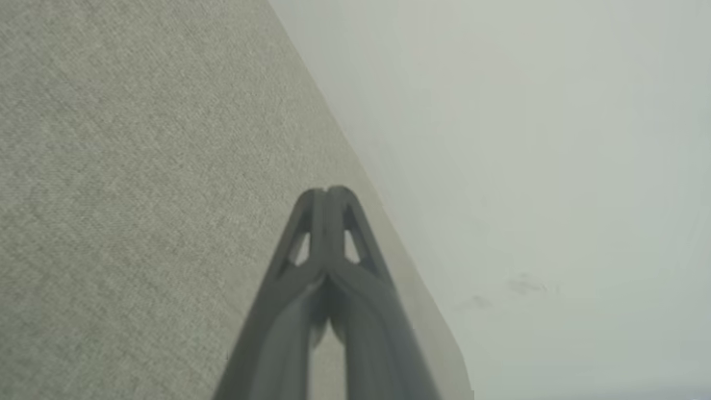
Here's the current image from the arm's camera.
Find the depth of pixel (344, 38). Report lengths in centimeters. 63.1 centimetres
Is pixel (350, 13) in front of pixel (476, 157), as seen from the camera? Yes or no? Yes
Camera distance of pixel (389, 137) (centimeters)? 72.9 centimetres
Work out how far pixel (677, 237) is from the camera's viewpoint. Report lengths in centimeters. 80.7 centimetres
